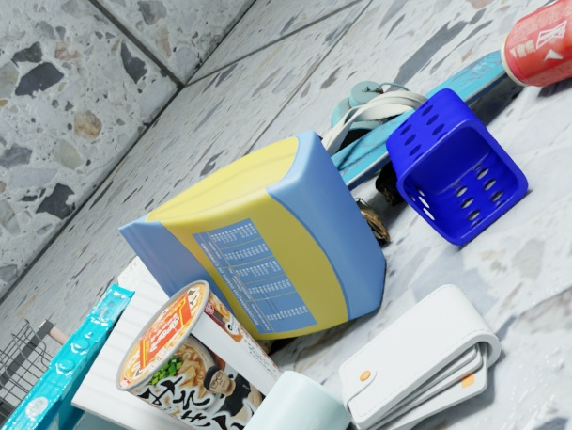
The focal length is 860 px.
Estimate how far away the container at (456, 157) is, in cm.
74.7
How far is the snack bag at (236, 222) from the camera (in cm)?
80.0
